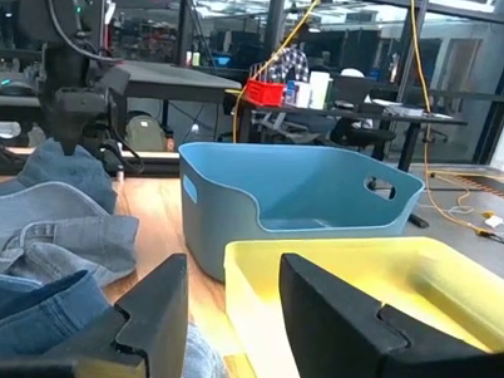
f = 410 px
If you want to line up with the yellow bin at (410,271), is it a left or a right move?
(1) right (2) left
(1) right
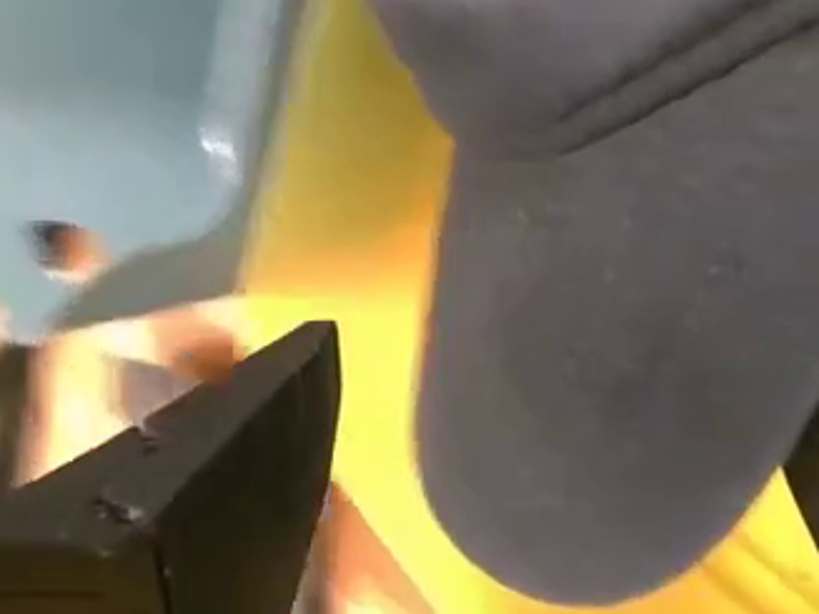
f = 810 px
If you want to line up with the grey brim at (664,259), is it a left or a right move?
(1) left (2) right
(2) right
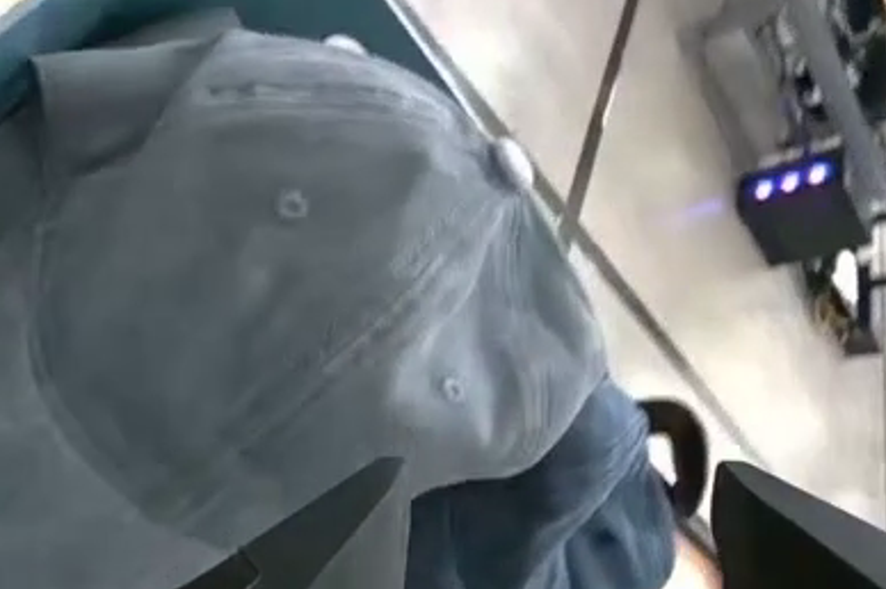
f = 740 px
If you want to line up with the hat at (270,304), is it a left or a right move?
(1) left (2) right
(1) left
